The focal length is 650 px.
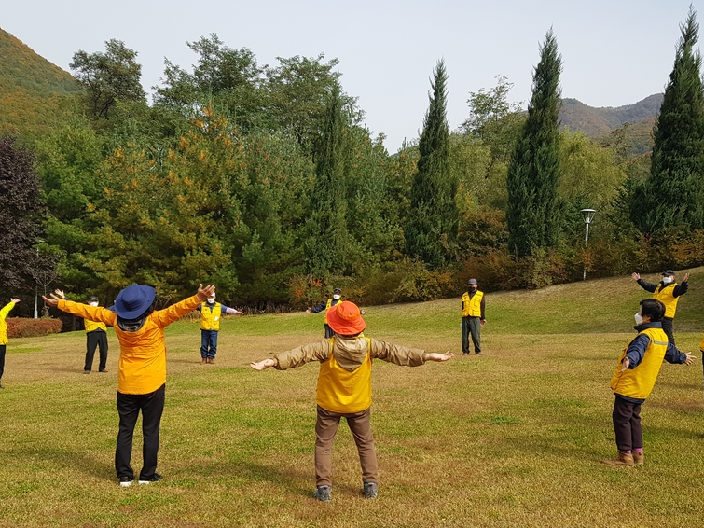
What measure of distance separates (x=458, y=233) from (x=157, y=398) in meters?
33.1

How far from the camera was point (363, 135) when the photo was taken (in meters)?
47.9

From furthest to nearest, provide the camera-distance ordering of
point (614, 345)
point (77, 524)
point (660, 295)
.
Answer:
point (614, 345), point (660, 295), point (77, 524)

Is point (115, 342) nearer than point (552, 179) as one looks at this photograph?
Yes

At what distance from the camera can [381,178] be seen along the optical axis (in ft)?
146

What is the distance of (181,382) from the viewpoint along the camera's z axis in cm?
1484

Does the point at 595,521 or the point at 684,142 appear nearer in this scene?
the point at 595,521

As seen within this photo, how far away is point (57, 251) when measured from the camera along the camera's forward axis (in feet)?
130

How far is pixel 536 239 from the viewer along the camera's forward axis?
34.1 m

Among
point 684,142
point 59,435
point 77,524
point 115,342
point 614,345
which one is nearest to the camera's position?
point 77,524

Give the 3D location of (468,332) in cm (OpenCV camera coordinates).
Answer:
(337, 199, 1908)

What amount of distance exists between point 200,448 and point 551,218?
28663 mm

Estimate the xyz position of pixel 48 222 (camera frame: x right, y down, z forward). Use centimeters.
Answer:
(-1924, -265, 3980)

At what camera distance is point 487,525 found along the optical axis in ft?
19.6

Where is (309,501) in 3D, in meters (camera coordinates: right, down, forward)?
(-0.44, 2.43, 6.58)

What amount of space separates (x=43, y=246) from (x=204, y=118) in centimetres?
1343

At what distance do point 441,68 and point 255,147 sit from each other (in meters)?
12.5

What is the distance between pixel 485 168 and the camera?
5489cm

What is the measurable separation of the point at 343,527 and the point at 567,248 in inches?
1217

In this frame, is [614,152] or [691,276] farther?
[614,152]

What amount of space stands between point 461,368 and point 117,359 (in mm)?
10977

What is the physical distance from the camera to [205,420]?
10507mm

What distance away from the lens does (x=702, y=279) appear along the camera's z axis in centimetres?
2838
